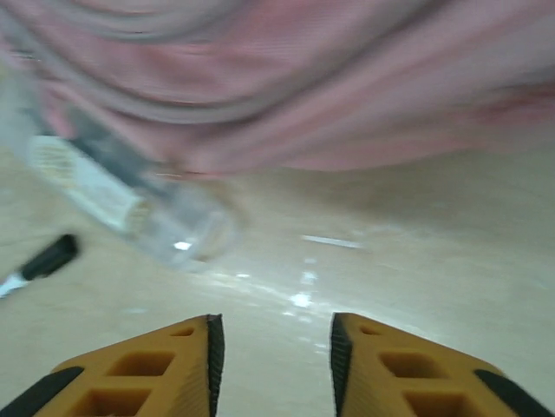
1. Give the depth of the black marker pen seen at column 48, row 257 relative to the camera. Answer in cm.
19.5
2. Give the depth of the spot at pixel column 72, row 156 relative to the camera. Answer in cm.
17.2
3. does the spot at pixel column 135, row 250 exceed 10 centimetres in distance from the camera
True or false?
true
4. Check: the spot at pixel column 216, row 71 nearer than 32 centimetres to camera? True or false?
true
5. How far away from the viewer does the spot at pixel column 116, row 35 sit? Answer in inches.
6.5
